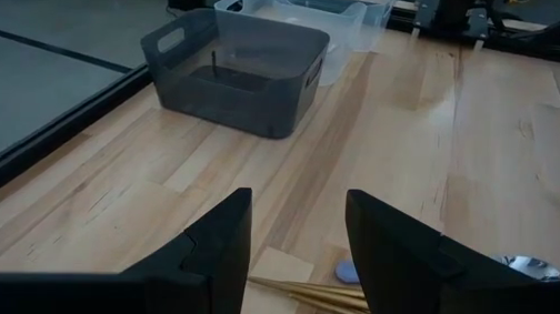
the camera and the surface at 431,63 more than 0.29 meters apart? yes
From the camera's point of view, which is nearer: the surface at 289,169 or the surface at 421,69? Closer: the surface at 289,169
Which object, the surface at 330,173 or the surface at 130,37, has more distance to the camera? The surface at 130,37 is further.
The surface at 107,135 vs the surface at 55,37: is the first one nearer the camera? yes
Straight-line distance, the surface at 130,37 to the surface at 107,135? 2.489 meters or so.
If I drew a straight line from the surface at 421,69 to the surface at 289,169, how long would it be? I get 0.316 meters.
